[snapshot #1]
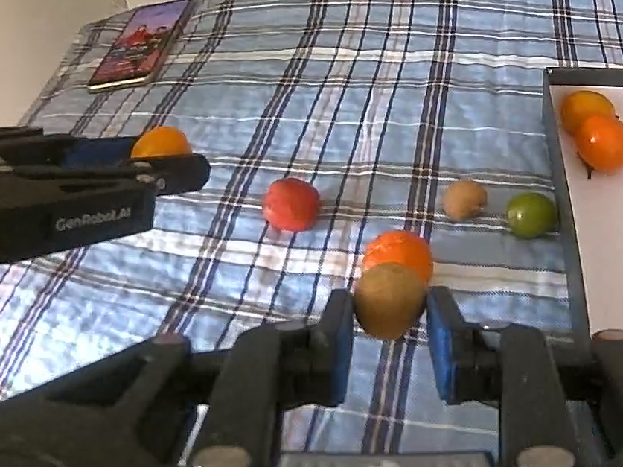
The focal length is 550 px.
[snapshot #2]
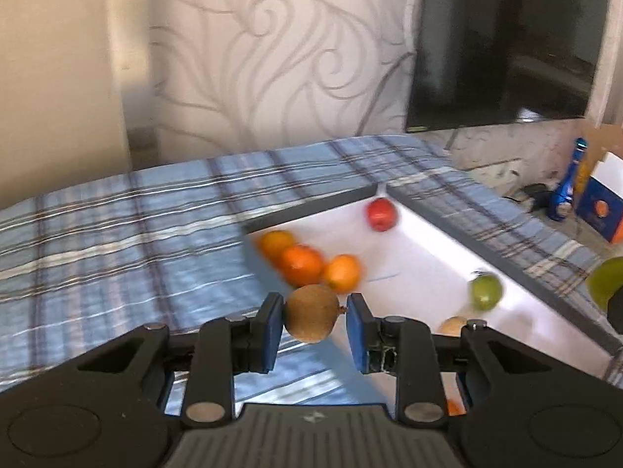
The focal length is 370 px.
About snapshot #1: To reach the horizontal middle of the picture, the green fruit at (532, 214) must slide left.
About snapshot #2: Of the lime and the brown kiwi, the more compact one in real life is the brown kiwi.
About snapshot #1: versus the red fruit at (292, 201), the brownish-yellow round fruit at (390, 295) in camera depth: closer
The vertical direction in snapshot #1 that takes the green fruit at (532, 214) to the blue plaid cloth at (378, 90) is up.
